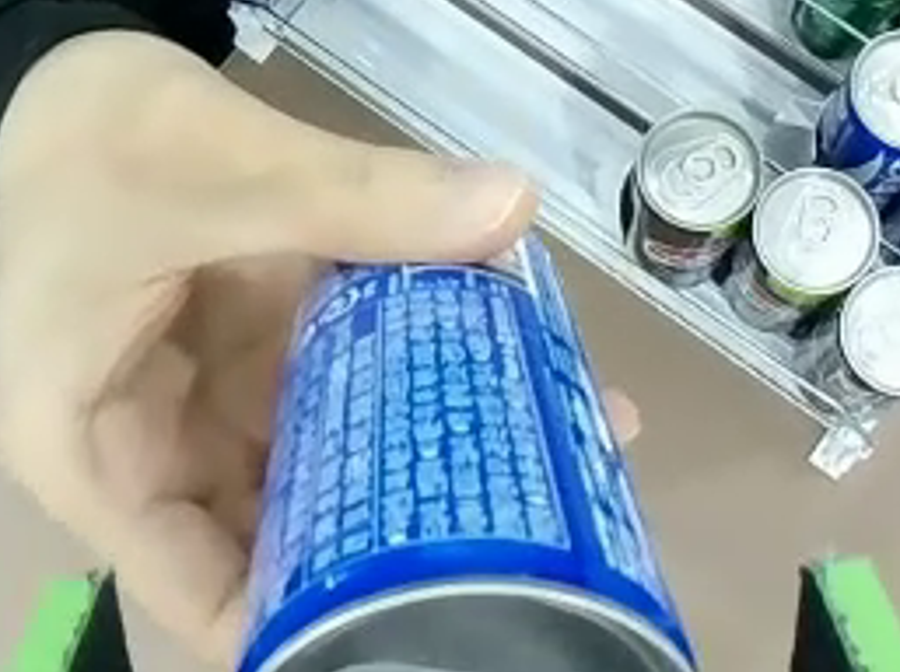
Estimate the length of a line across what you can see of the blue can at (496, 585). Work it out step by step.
True size ≈ 4.3 cm
Opposite edges: (247, 627), (651, 559)
Size in pixels = √((651 - 247)² + (627 - 559)²) = 410 px
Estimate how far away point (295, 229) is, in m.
0.21
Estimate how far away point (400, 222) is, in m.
0.20
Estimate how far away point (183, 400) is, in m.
0.25
